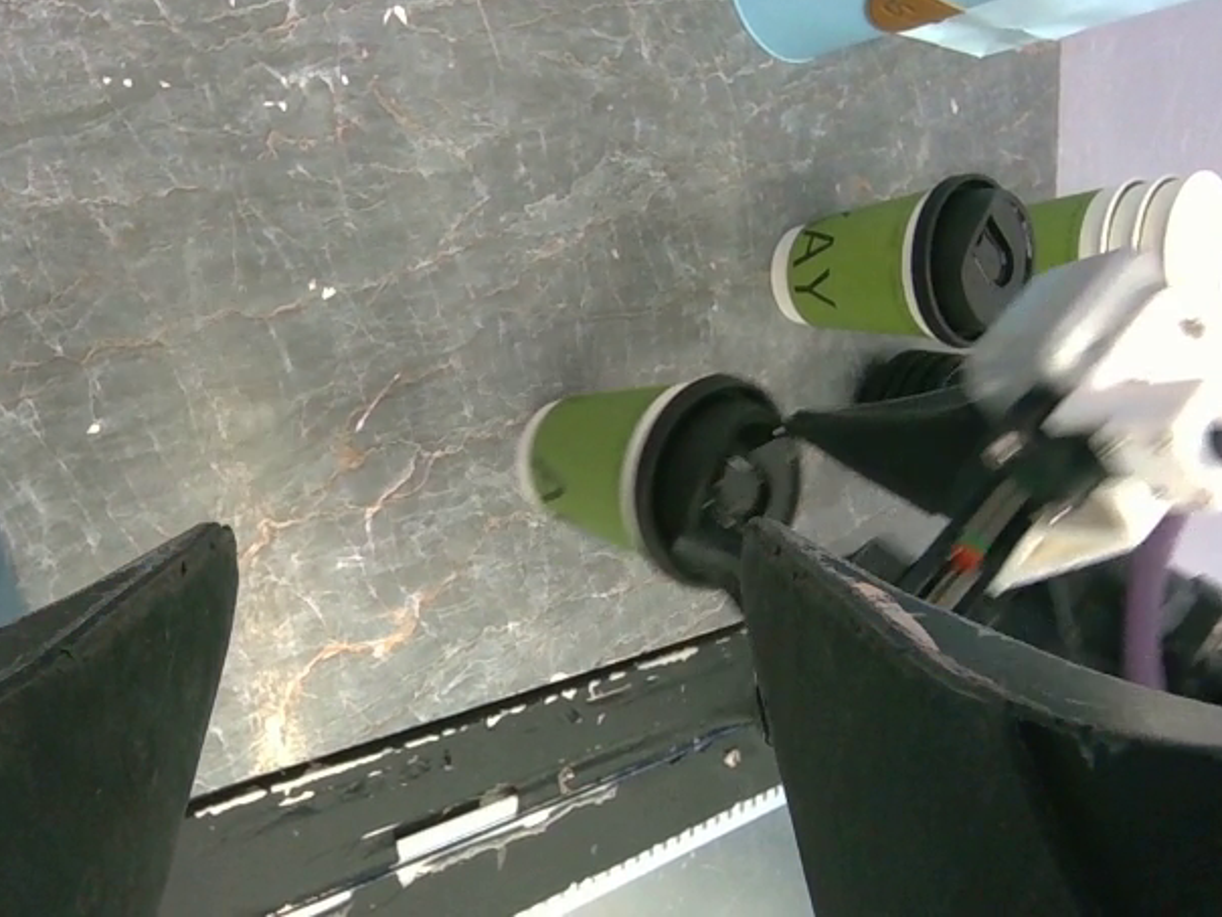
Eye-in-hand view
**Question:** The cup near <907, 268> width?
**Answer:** Approx. 7.5 centimeters.

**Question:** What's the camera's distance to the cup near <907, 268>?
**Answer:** Approx. 44.3 centimeters.

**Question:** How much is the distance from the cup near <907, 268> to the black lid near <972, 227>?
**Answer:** Approx. 3.4 centimeters.

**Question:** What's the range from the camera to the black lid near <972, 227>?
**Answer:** Approx. 42.6 centimeters.

